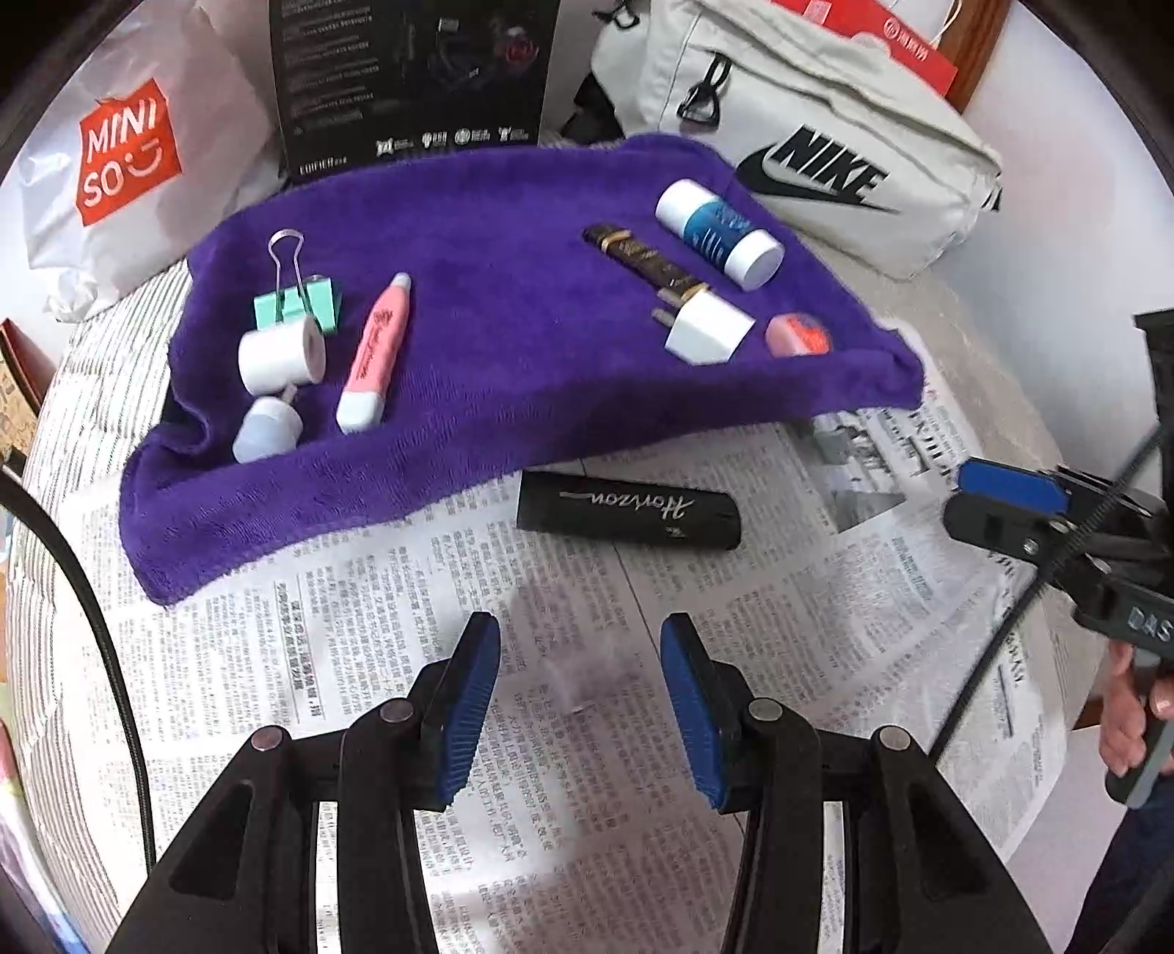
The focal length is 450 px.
Looking through the back of a transparency of this image, is the blue-and-white bottle at pixel x=720, y=228 on the left or right of the green binder clip?
left
After rotating the photo 90 degrees clockwise, is the white tape roll lower or higher than the black tube at pixel x=628, y=511?
higher
Which way would a fan aimed from the pink tube at pixel x=371, y=346 at the dark lighter push the air, right or left as seen by the camera?
right
Suppose the black tube at pixel x=628, y=511 is centered in the frame; which way should the camera turn to center the pink tube at pixel x=371, y=346 instead, right or left?
left
